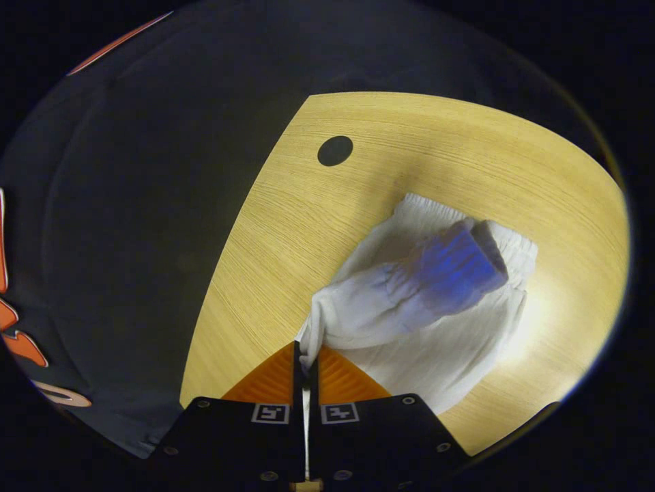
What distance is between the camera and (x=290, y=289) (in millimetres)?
273

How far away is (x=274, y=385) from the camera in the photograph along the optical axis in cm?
8.2

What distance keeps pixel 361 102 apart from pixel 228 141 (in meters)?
0.24

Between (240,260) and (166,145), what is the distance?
251mm

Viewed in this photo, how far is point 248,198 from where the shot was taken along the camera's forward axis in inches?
14.73

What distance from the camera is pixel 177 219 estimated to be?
29.8 cm

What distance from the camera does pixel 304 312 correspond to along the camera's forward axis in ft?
0.82

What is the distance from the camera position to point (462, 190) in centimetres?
18.7

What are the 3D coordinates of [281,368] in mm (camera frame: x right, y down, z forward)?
(-23, 75, 99)

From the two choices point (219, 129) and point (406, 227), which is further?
point (219, 129)

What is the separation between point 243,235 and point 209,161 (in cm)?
15.8

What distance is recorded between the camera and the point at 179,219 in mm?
300

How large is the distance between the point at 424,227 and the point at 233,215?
0.33 meters

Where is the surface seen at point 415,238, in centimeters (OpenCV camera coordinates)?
(8.4, -0.9, 19.4)

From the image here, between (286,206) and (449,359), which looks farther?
(286,206)

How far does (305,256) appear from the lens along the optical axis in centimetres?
27.3

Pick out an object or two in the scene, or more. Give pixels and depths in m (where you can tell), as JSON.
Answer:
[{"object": "table", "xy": [286, 225], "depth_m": 0.305}, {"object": "trousers", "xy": [429, 321]}]

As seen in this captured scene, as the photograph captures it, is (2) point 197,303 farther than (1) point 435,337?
Yes
